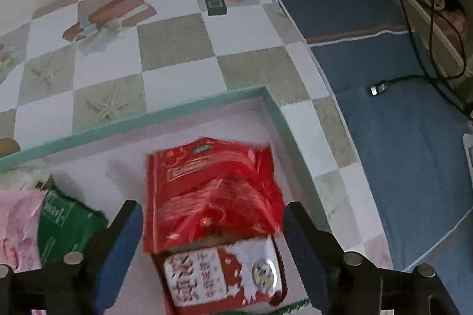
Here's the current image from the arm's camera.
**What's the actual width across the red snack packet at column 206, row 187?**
~0.079 metres

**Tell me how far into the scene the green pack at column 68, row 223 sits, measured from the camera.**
~0.147 metres

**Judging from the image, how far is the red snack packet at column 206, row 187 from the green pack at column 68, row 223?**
~0.092 metres

